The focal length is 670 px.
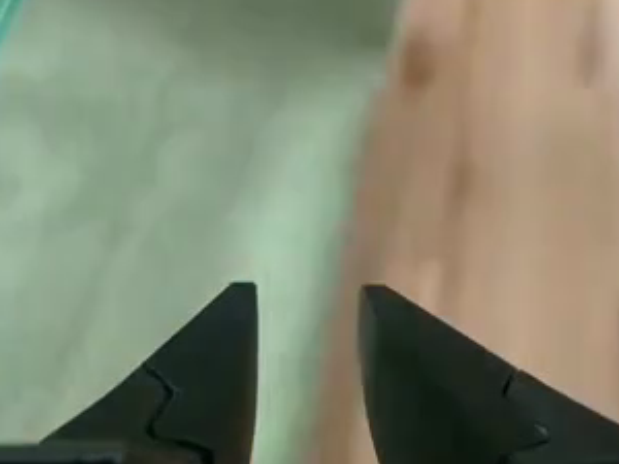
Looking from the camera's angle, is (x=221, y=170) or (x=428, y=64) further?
(x=428, y=64)

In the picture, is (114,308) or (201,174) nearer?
(114,308)

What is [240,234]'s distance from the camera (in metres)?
0.282

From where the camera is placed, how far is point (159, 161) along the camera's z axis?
281 mm

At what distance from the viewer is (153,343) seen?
253 mm

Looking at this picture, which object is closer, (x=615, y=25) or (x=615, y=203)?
(x=615, y=203)

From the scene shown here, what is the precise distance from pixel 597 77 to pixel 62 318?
0.324 meters

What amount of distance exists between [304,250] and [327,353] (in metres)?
0.045

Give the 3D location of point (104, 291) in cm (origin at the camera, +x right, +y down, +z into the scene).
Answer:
(-7.9, 2.3, 25.3)

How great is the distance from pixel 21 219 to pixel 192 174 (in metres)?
0.072

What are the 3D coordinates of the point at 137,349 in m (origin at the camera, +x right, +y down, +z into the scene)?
(-0.065, 0.044, 0.250)

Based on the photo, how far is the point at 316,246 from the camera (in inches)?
11.52

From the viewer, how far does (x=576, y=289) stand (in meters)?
0.333

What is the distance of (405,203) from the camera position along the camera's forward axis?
31.7 centimetres

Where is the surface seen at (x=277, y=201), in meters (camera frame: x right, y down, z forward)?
(-0.015, -0.014, 0.294)

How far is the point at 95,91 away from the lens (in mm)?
282

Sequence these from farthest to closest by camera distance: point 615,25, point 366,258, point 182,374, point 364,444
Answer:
1. point 615,25
2. point 366,258
3. point 364,444
4. point 182,374

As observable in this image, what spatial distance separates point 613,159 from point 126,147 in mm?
262

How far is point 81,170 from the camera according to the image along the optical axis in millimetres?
267

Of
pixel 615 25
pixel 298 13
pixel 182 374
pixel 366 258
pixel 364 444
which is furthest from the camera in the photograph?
pixel 615 25

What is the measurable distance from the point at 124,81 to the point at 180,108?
0.027 metres

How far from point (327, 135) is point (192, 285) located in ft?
0.327

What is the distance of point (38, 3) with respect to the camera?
11.32 inches
